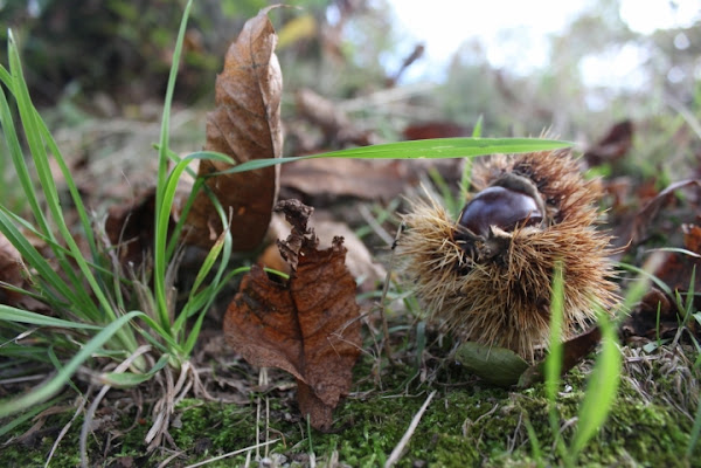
- How far is the tall grass blade at (598, 389) from where the picture was taken?
- 13.5 centimetres
- How wide do my fingers need to spread to hold the spiky husk at (520, 263)?
- 6.3 centimetres
- I'd like to know the width of the tall grass blade at (598, 389).
- 0.7 centimetres
- How far back from the lens is the green grass blade at (418, 149)?
- 18.6 centimetres
- Depth reading at the spiky husk at (520, 263)?
- 18.9 centimetres
